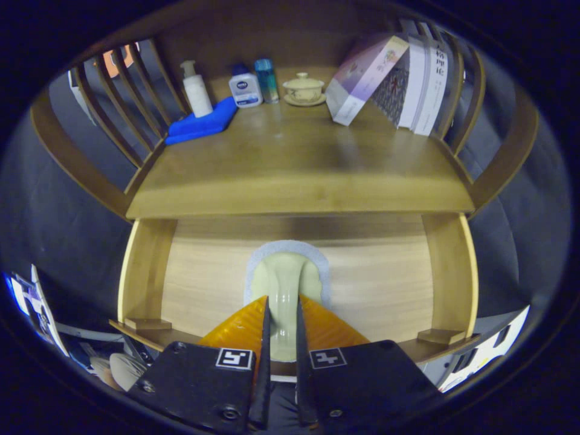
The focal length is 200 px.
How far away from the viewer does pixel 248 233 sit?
327 millimetres

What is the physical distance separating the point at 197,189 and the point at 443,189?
13.61 inches

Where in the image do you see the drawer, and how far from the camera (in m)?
(376, 284), 0.261 m

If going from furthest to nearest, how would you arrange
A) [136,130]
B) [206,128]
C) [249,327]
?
[206,128] > [136,130] > [249,327]

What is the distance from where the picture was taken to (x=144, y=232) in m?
0.26

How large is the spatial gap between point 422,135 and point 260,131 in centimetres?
29.8

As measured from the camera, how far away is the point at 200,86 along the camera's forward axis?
0.944 feet

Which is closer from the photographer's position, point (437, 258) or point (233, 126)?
point (437, 258)

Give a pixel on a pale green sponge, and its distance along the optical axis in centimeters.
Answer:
[284,284], 13.3 centimeters

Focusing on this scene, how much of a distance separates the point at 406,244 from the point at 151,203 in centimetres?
42.0

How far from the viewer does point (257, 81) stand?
30.0 cm

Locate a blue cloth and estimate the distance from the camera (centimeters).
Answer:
[201, 124], 30.6 centimeters

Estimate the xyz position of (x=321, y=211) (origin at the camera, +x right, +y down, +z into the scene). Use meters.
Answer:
(0.034, -0.007, 0.208)

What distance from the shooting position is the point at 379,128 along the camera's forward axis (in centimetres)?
28.4

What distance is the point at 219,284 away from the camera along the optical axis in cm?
28.4

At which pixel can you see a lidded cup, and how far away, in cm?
(305,89), 29.2 cm

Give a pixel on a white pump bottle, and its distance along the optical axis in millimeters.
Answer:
(196, 90), 291 millimeters

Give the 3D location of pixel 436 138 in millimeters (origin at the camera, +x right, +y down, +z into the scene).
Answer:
(260, -161, 239)

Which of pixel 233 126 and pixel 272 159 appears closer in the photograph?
pixel 272 159

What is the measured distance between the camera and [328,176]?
232 millimetres

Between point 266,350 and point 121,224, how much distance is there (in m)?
1.26

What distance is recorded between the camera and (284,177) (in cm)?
23.7

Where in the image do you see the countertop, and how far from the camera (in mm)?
(298, 168), 243 mm
